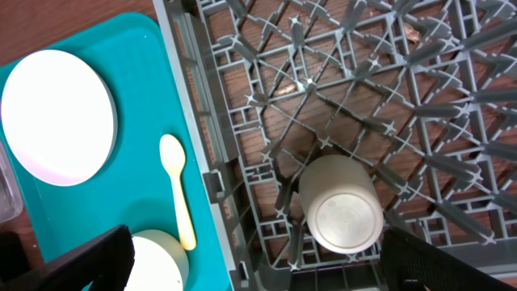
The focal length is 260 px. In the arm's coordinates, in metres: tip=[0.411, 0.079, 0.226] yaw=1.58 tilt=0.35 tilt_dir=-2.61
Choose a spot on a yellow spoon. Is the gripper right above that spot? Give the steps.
Yellow spoon: at (171, 149)
Spot straight below the gripper: (290, 149)
Gap right in the image ≈ -0.152 m
Gap up in the image ≈ -0.004 m
Image right, in the arm's axes = (cos(yaw), sin(yaw)) = (cos(1.58), sin(1.58)) = (-0.009, 1.000)
Image up, in the arm's axes = (-sin(yaw), cos(yaw)) = (-1.000, -0.009)
Move = gap right × image right + gap up × image up = -0.152 × (-0.009, 1.000) + (-0.004) × (-1.000, -0.009) = (0.005, -0.152) m
Goal = tip + move = (0.411, 0.079) + (0.005, -0.152) = (0.416, -0.073) m
Distance to move = √(0.005² + (-0.152)²) = 0.152 m
Lined up (within 0.02 m)? 0.152 ≥ 0.02, so no
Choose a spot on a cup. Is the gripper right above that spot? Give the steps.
Cup: at (342, 207)
Spot straight below the gripper: (290, 149)
Gap right in the image ≈ 0.046 m
Gap up in the image ≈ -0.025 m
Image right, in the arm's axes = (cos(yaw), sin(yaw)) = (cos(1.58), sin(1.58)) = (-0.009, 1.000)
Image up, in the arm's axes = (-sin(yaw), cos(yaw)) = (-1.000, -0.009)
Move = gap right × image right + gap up × image up = 0.046 × (-0.009, 1.000) + (-0.025) × (-1.000, -0.009) = (0.025, 0.046) m
Goal = tip + move = (0.411, 0.079) + (0.025, 0.046) = (0.436, 0.125) m
Distance to move = √(0.025² + 0.046²) = 0.052 m
Lined up (within 0.02 m)? 0.052 ≥ 0.02, so no
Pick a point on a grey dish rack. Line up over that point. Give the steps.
Grey dish rack: at (458, 27)
Spot straight below the gripper: (290, 149)
Gap right in the image ≈ 0.163 m
Gap up in the image ≈ 0.130 m
Image right, in the arm's axes = (cos(yaw), sin(yaw)) = (cos(1.58), sin(1.58)) = (-0.009, 1.000)
Image up, in the arm's axes = (-sin(yaw), cos(yaw)) = (-1.000, -0.009)
Move = gap right × image right + gap up × image up = 0.163 × (-0.009, 1.000) + 0.130 × (-1.000, -0.009) = (-0.131, 0.162) m
Goal = tip + move = (0.411, 0.079) + (-0.131, 0.162) = (0.280, 0.241) m
Distance to move = √((-0.131)² + 0.162²) = 0.208 m
Lined up to begin with (within 0.02 m)? 0.208 ≥ 0.02, so no
